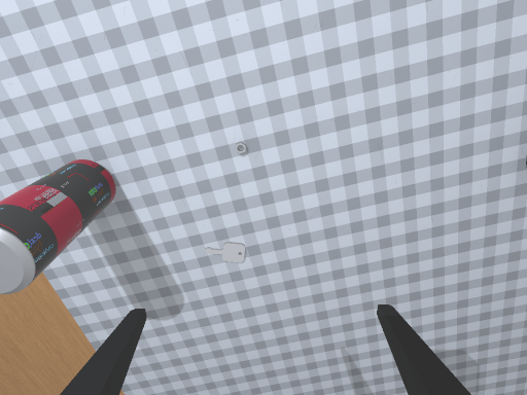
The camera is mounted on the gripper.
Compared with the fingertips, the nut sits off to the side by 0.016 metres left.
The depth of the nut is 0.295 metres.
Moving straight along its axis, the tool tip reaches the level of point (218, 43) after 0.225 metres.
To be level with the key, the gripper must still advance 0.218 metres.
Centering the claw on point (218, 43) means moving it 0.034 metres left and 0.076 metres up.
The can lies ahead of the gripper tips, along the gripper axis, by 0.120 metres.
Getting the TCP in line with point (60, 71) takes 0.172 metres left and 0.054 metres up.
